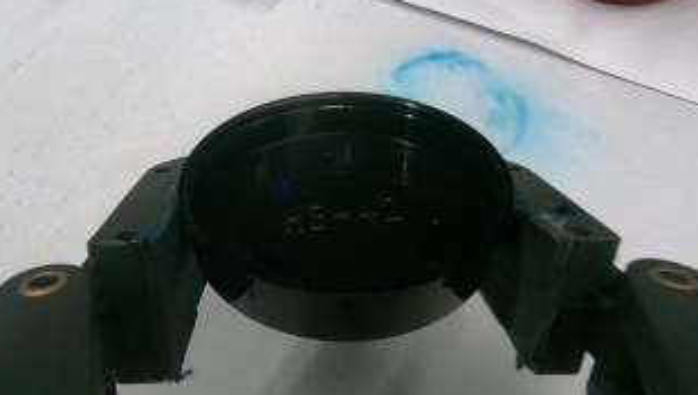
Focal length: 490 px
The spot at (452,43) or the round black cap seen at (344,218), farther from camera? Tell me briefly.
The spot at (452,43) is the farther one.
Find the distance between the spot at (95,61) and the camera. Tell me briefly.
It's about 18.5 cm away.
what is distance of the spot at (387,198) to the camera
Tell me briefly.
Looks like 9.3 cm.
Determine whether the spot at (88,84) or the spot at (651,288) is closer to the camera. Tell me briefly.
The spot at (651,288) is closer to the camera.
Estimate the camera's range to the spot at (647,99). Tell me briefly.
It's 16.0 cm away.
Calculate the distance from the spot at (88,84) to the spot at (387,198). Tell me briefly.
Roughly 14.3 cm.
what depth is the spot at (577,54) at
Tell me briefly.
It's 17.0 cm away.
